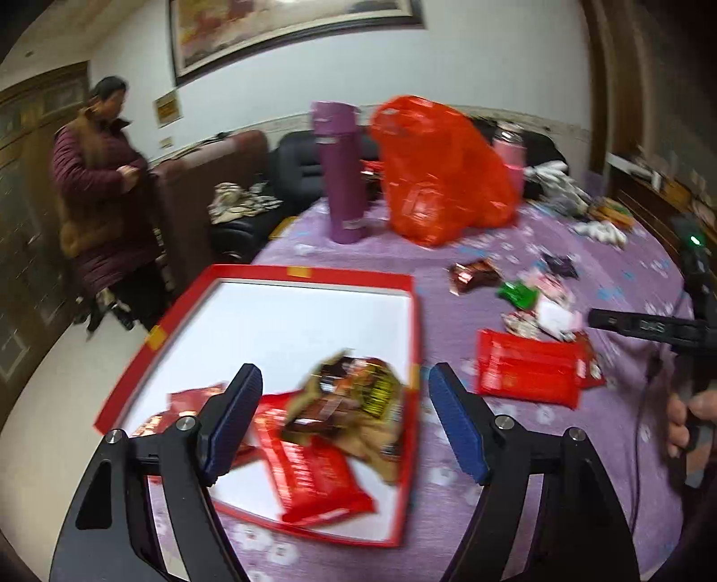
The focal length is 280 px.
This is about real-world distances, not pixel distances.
The distance of point (371, 494) from point (533, 482) is about 11.7 cm.
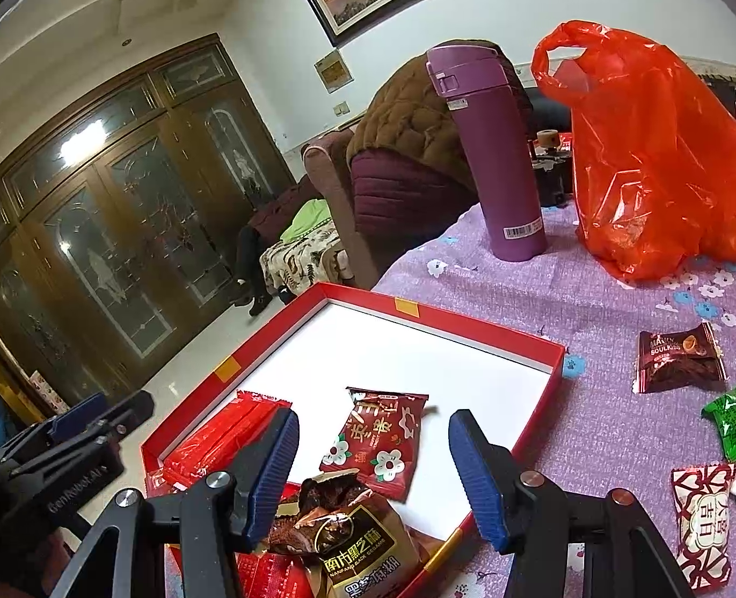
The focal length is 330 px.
The distance of point (213, 508) from point (541, 228) is about 33.4 cm.
